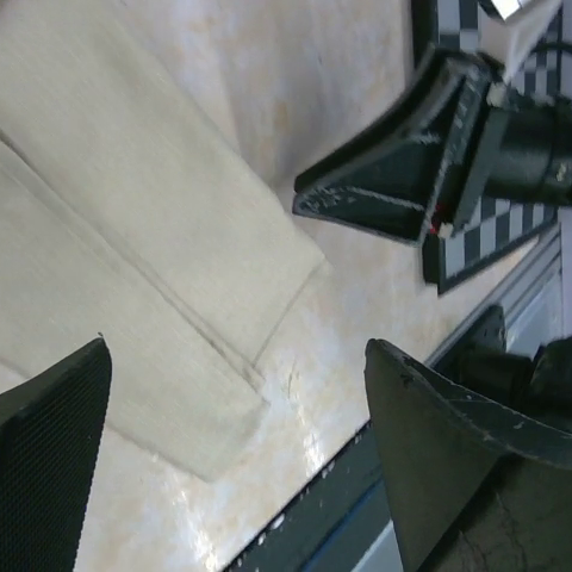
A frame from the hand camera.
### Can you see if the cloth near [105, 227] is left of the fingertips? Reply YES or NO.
YES

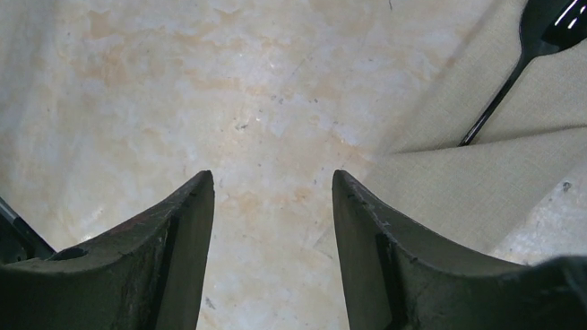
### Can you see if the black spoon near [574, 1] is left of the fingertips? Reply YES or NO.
NO

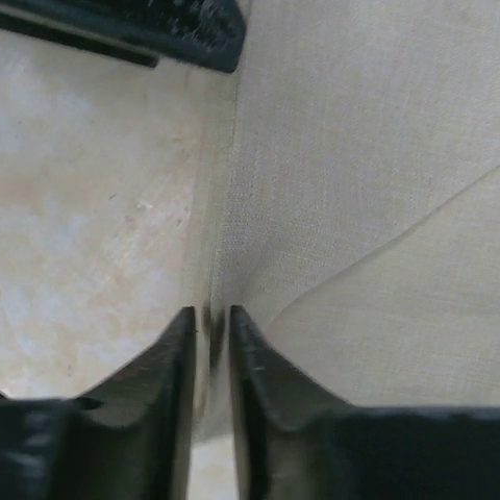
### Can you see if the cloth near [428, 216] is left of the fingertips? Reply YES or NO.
NO

